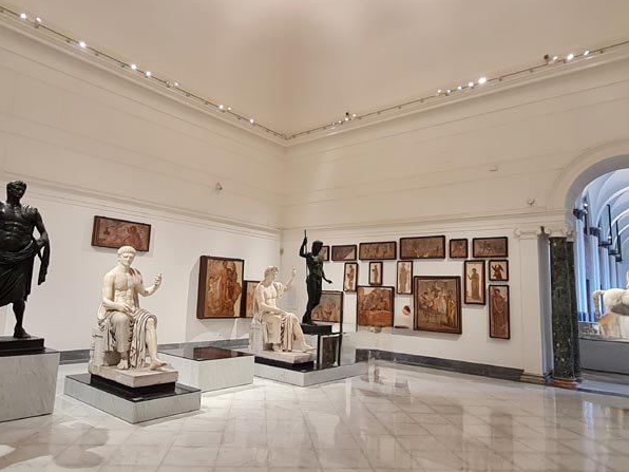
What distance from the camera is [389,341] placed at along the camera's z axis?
12.0m

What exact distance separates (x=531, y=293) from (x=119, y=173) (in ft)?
33.5

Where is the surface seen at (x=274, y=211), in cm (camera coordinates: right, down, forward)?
(-140, -83, 1527)

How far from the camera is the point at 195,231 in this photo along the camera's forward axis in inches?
497

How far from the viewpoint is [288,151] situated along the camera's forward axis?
15.8 m

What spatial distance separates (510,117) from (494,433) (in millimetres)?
8006

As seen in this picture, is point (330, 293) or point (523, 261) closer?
point (523, 261)

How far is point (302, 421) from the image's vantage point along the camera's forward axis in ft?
20.0

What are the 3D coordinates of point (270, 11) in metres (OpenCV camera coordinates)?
(-1.23, -6.16, 12.19)

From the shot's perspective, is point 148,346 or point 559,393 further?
point 559,393

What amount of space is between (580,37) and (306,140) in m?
7.97

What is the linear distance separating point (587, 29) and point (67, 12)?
11.6 metres

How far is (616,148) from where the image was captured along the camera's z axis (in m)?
9.71

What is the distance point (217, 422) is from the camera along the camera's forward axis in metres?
5.83

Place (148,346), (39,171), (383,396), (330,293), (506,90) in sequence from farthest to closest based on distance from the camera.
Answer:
(330,293) > (506,90) > (39,171) > (383,396) > (148,346)

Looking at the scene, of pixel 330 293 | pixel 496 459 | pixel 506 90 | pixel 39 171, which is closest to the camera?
pixel 496 459

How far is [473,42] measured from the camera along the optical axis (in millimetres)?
11409

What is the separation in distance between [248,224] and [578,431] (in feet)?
33.4

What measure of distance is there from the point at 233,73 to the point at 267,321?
774 cm

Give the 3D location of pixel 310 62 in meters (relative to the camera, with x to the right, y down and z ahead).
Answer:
(-0.15, -5.40, 13.95)

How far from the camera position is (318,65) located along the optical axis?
45.6 feet

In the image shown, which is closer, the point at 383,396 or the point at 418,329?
the point at 383,396

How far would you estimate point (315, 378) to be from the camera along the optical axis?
8.67m
